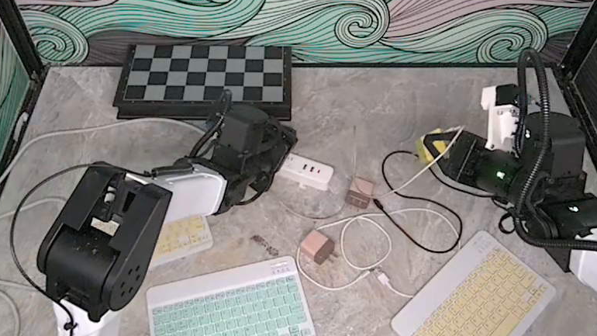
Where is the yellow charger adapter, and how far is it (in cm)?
(426, 156), 82.2 cm
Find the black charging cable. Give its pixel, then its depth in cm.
(396, 151), 108.6 cm
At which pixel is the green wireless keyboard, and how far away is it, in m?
(218, 320), 0.880 m
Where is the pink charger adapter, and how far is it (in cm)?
(317, 246), 94.0 cm
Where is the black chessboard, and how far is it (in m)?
(152, 81), 1.166 m
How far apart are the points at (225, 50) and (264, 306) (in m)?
0.562
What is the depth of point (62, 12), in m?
1.176
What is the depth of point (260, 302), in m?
0.904
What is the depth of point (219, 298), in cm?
90.6
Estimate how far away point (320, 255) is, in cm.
93.7
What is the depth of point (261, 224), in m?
0.992
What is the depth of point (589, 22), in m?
1.165
